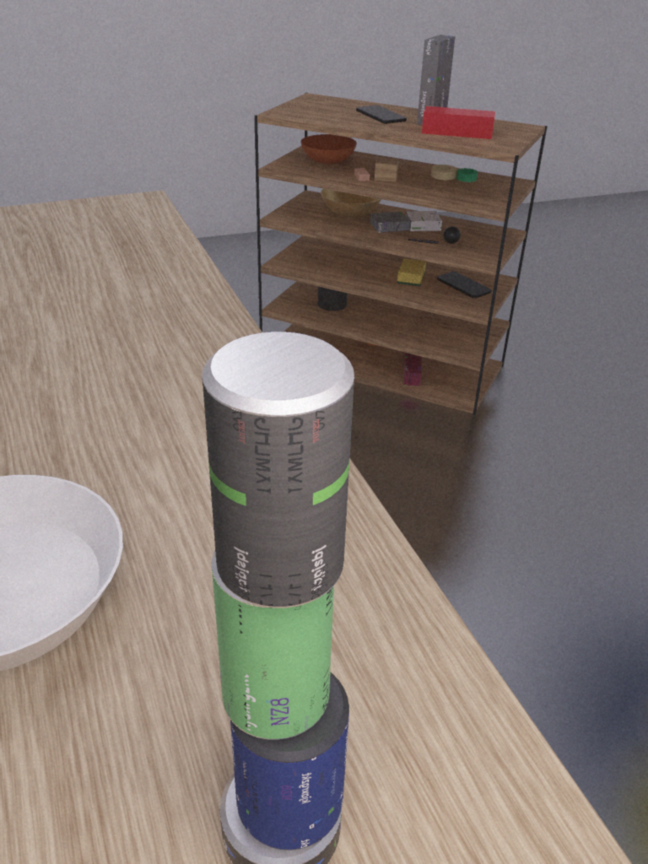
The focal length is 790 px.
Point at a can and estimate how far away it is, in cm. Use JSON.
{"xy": [278, 465], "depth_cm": 33.2}
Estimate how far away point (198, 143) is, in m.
2.85
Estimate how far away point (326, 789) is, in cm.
49.1
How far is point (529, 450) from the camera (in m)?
1.99
